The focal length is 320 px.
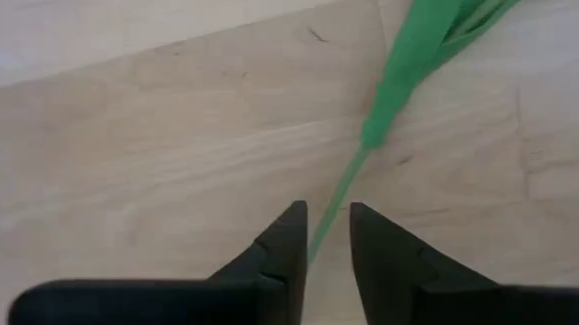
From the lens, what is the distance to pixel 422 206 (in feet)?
0.453

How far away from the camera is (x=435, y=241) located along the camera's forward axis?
0.456 feet

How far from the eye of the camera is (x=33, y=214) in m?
0.176

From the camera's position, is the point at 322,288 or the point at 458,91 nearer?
the point at 458,91

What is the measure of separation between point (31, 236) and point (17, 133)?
0.185ft

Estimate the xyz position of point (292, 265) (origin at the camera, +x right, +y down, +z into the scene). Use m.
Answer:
(0.001, 0.020, 0.064)

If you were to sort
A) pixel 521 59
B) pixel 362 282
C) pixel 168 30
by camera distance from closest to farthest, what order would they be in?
pixel 362 282 < pixel 521 59 < pixel 168 30

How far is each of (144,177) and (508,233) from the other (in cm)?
16.9

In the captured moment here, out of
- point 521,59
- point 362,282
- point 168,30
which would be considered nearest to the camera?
point 362,282

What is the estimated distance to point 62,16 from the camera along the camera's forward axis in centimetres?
15.8

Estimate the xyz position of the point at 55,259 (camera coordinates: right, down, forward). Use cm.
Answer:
(-12.6, 5.3, 17.7)

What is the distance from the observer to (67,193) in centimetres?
17.0

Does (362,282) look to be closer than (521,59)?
Yes

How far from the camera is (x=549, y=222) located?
0.430 ft

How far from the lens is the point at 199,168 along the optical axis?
155 millimetres

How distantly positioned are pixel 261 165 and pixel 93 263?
10.7cm

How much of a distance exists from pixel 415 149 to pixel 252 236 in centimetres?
8.5

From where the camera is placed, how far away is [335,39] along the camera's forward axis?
135 mm

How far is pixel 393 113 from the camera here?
5.24 inches

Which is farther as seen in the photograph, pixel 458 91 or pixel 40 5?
pixel 40 5

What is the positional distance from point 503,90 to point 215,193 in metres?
0.133

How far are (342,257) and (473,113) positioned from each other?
3.31 inches

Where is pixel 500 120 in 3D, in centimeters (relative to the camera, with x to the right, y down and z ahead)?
(8.6, -1.7, 12.8)
